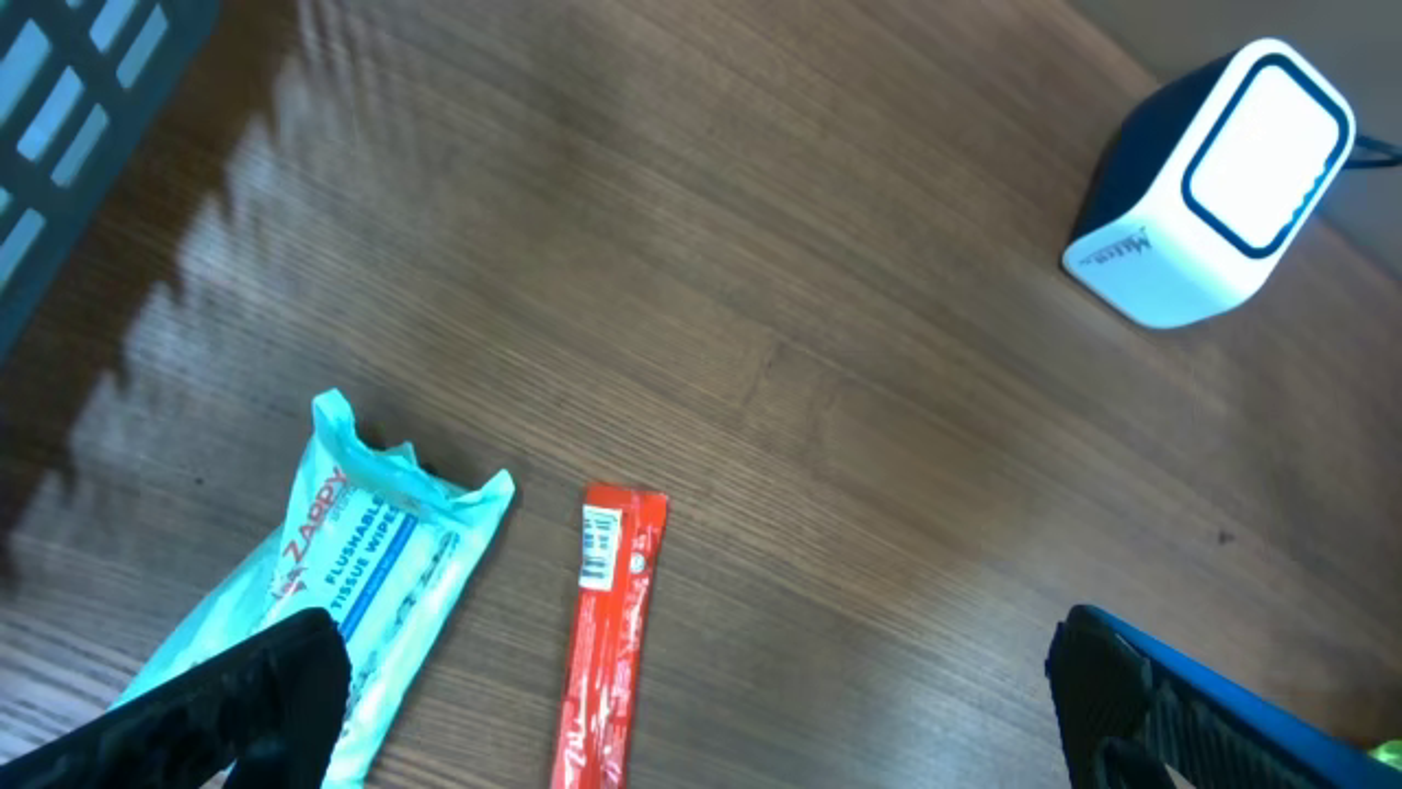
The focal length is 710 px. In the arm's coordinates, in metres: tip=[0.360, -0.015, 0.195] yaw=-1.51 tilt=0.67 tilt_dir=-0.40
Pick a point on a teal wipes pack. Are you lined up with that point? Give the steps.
Teal wipes pack: pixel (373, 551)
Spot straight below the gripper: (530, 541)
Gap right in the image ≈ -0.056 m
Gap up in the image ≈ -0.001 m
Image right, in the arm's axes = (cos(yaw), sin(yaw)) = (cos(-1.51), sin(-1.51)) = (0.061, -0.998)
Image up, in the arm's axes = (-sin(yaw), cos(yaw)) = (0.998, 0.061)
Move = gap right · image right + gap up · image up = -0.056 · (0.061, -0.998) + (-0.001) · (0.998, 0.061) = (-0.004, 0.056) m
Goal = tip + move = (0.360, -0.015) + (-0.004, 0.056) = (0.356, 0.041) m
Distance to move = √((-0.004)² + 0.056²) = 0.056 m
Lined up (within 0.02 m)? 0.056 ≥ 0.02, so no
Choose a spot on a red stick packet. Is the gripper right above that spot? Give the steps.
Red stick packet: pixel (625, 513)
Spot straight below the gripper: (530, 541)
Gap right in the image ≈ 0.037 m
Gap up in the image ≈ 0.011 m
Image right, in the arm's axes = (cos(yaw), sin(yaw)) = (cos(-1.51), sin(-1.51)) = (0.061, -0.998)
Image up, in the arm's axes = (-sin(yaw), cos(yaw)) = (0.998, 0.061)
Move = gap right · image right + gap up · image up = 0.037 · (0.061, -0.998) + 0.011 · (0.998, 0.061) = (0.013, -0.036) m
Goal = tip + move = (0.360, -0.015) + (0.013, -0.036) = (0.373, -0.051) m
Distance to move = √(0.013² + (-0.036)²) = 0.038 m
Lined up (within 0.02 m)? 0.038 ≥ 0.02, so no
